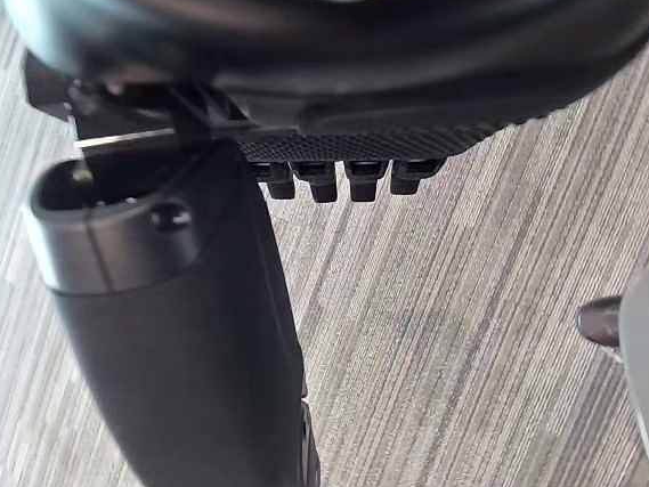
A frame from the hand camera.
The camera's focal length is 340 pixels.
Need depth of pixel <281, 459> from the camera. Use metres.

0.060 m

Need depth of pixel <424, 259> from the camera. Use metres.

0.578 m

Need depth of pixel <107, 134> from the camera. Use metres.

0.043 m

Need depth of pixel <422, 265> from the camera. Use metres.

0.578 m

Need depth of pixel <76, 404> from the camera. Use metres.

0.801 m

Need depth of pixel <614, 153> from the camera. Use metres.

0.503 m

